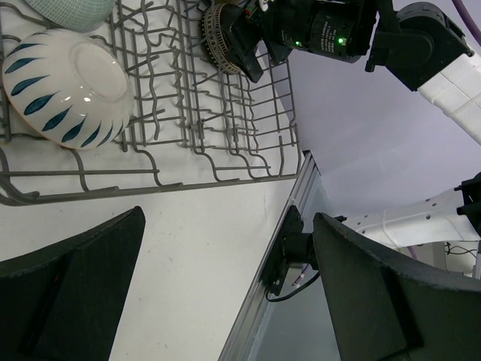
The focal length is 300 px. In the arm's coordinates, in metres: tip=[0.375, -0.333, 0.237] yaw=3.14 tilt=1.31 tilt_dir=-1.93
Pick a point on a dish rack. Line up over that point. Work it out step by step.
Dish rack: pixel (207, 128)
Spot straight below the gripper: (51, 233)
Gap right in the image ~ 0.192 m
Gap up in the image ~ 0.175 m
Image right, in the arm's axes = (cos(yaw), sin(yaw)) = (cos(3.14), sin(3.14)) = (-1.000, 0.002)
Image up, in the arm's axes = (-sin(yaw), cos(yaw)) = (-0.002, -1.000)
Move = gap right * image right + gap up * image up = 0.192 * (-1.000, 0.002) + 0.175 * (-0.002, -1.000) = (-0.192, -0.175) m
Goal = tip + move = (0.375, -0.333) + (-0.192, -0.175) = (0.183, -0.508) m
Distance to move = sqrt((-0.192)**2 + (-0.175)**2) = 0.260 m
Already lined up (within 0.02 m)? 0.260 >= 0.02, so no
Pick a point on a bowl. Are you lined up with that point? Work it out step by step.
Bowl: pixel (65, 84)
Spot straight below the gripper: (51, 233)
Gap right in the image ~ -0.035 m (as if seen from straight overhead; perspective puts the point's pixel right of the landing spot)
Gap up in the image ~ 0.114 m
Image right, in the arm's axes = (cos(yaw), sin(yaw)) = (cos(3.14), sin(3.14)) = (-1.000, 0.002)
Image up, in the arm's axes = (-sin(yaw), cos(yaw)) = (-0.002, -1.000)
Move = gap right * image right + gap up * image up = -0.035 * (-1.000, 0.002) + 0.114 * (-0.002, -1.000) = (0.035, -0.114) m
Goal = tip + move = (0.375, -0.333) + (0.035, -0.114) = (0.410, -0.447) m
Distance to move = sqrt(0.035**2 + (-0.114)**2) = 0.119 m
Lined up (within 0.02 m)? 0.119 >= 0.02, so no
